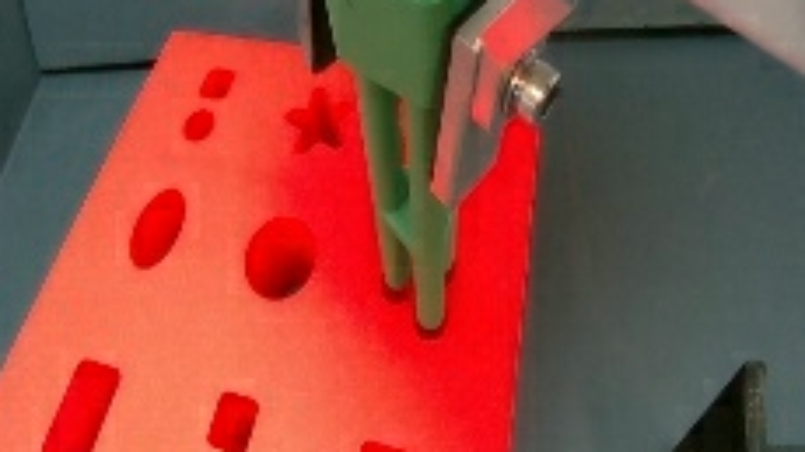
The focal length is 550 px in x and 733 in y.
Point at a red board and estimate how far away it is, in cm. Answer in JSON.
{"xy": [197, 422], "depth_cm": 23.1}
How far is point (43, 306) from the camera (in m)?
0.268
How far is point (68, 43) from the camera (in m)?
0.415
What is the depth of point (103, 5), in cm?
40.6
